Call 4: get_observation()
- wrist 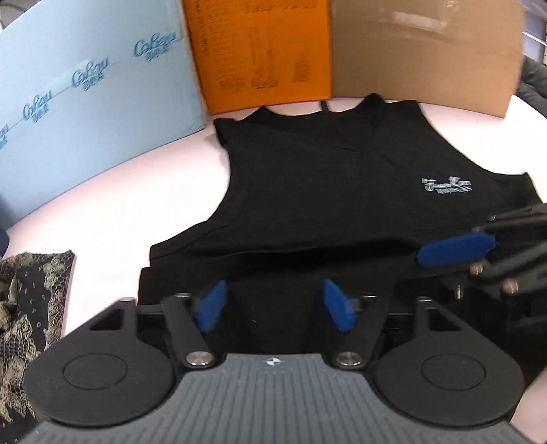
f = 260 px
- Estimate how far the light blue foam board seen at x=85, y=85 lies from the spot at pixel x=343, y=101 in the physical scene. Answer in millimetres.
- 385 millimeters
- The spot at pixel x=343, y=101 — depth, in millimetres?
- 376 millimeters
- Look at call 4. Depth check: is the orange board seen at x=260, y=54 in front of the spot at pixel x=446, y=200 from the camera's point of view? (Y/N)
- N
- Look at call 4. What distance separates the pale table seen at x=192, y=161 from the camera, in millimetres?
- 292 millimeters
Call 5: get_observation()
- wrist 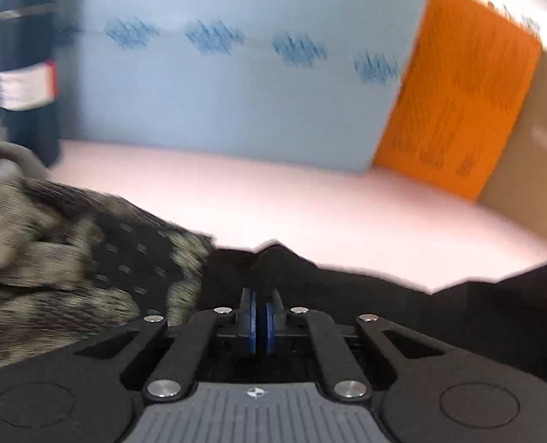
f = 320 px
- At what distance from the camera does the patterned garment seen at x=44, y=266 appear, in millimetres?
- 150 millimeters
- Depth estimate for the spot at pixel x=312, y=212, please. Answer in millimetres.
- 279 millimeters
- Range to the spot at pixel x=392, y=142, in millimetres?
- 450 millimeters
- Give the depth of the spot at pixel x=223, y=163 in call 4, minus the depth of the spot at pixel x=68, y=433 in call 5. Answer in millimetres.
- 242 millimeters
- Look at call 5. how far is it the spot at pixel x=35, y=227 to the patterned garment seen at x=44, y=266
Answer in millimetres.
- 29 millimeters
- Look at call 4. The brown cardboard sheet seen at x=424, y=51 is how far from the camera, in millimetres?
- 295 millimeters
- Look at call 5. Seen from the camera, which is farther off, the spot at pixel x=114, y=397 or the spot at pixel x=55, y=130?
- the spot at pixel x=55, y=130
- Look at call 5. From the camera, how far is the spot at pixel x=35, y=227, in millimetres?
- 158 millimeters
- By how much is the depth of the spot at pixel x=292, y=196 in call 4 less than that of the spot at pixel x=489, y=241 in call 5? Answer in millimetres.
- 95 millimeters
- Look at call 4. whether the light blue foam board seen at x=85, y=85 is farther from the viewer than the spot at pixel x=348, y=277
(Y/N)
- Y
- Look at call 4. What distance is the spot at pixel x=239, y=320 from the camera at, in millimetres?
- 151 millimeters
